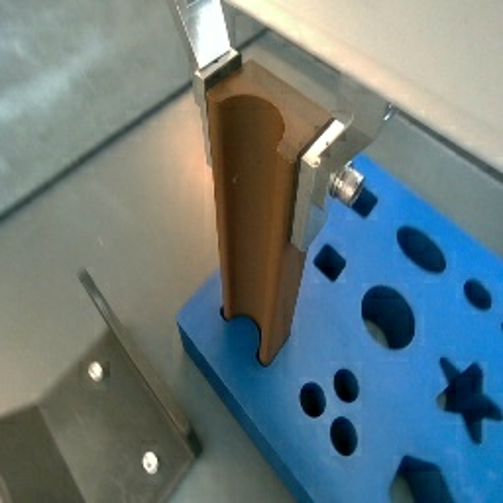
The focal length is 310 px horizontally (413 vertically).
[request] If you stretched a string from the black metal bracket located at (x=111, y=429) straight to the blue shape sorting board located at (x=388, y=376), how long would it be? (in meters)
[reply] Just about 0.214 m.
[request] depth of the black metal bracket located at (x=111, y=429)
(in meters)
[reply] 0.240 m.
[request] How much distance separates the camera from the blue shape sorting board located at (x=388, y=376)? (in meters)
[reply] Close to 0.220 m.
